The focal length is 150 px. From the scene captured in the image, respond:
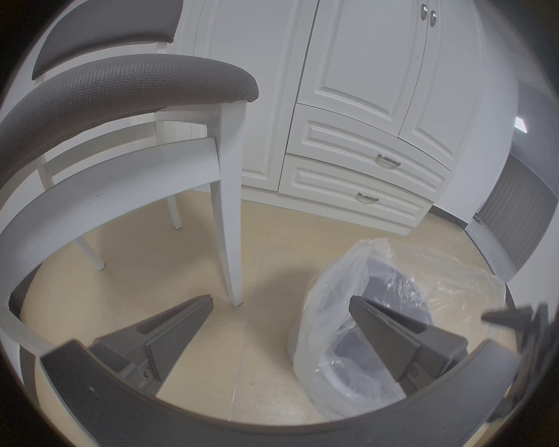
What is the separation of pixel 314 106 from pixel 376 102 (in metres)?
0.221

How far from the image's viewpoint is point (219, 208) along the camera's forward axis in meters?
0.157

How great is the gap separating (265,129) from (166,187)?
19.85 inches

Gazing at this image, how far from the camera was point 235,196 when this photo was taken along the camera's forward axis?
0.158 m

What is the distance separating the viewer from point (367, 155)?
0.491 metres

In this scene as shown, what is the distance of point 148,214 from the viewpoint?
0.530 metres

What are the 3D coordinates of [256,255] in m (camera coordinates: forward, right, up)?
(0.493, -0.074, -0.105)

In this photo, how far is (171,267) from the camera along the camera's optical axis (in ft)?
1.290

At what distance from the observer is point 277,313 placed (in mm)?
362

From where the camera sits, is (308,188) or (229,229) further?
(308,188)

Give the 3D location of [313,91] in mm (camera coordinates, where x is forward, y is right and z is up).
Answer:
(388, 111, 432)

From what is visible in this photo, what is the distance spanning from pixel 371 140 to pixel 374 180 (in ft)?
0.562

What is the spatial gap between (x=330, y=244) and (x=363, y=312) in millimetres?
544

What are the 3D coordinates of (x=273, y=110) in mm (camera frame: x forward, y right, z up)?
(443, -20, 390)

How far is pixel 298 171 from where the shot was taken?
1.919ft

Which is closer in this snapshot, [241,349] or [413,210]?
[241,349]

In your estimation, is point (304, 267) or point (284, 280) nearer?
point (284, 280)

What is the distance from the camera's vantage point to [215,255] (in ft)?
1.512

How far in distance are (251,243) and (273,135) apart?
0.402 m

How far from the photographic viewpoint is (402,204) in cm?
60.2

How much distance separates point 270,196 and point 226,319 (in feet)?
1.725

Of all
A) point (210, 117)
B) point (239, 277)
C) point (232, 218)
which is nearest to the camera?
point (210, 117)

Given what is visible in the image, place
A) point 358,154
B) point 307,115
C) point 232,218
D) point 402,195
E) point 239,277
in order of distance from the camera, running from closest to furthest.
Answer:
1. point 232,218
2. point 239,277
3. point 307,115
4. point 358,154
5. point 402,195
